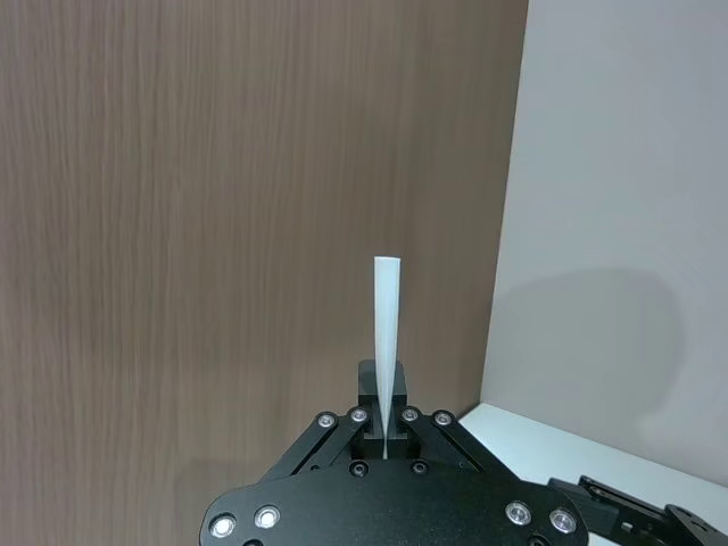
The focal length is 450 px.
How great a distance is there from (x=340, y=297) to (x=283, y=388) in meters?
0.089

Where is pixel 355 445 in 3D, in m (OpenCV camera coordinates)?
(-0.003, 0.051, 0.136)

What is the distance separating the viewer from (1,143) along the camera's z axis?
19.7 centimetres

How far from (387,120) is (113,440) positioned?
1.039ft

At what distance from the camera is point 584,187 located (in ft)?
1.841

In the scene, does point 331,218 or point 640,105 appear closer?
point 331,218

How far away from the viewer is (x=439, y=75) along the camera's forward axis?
1.445 feet

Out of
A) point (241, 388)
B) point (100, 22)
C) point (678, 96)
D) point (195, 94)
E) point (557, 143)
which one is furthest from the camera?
point (557, 143)

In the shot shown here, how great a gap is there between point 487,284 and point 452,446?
0.522 metres

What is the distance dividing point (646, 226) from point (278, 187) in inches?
17.85

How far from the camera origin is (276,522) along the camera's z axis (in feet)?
0.310

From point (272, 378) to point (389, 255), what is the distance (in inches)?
6.36

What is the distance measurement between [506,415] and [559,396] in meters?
0.092

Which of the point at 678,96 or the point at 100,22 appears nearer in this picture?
the point at 100,22

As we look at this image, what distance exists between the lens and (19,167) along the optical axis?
0.667ft

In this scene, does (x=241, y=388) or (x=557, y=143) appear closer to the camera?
(x=241, y=388)

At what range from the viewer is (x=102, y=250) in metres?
0.237

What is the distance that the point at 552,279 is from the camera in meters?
0.606

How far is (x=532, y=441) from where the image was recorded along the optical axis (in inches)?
24.81

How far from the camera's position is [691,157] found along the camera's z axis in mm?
495

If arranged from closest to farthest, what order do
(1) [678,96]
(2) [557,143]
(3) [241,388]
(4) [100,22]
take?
(4) [100,22], (3) [241,388], (1) [678,96], (2) [557,143]

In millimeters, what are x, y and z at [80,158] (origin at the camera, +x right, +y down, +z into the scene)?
(-141, -60, 221)

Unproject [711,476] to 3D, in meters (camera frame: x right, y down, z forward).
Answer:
(0.433, 0.247, 0.555)
